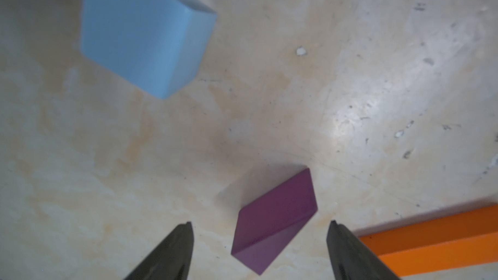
In image terms, is the orange bar left of the end effector? Reply YES or NO.
Answer:
NO
how much distance between gripper fingers and the purple block
Answer:
Around 0.4 inches
Tell me how far the end effector's fingertips are from the light-blue cube.
Answer:
Around 3.7 inches
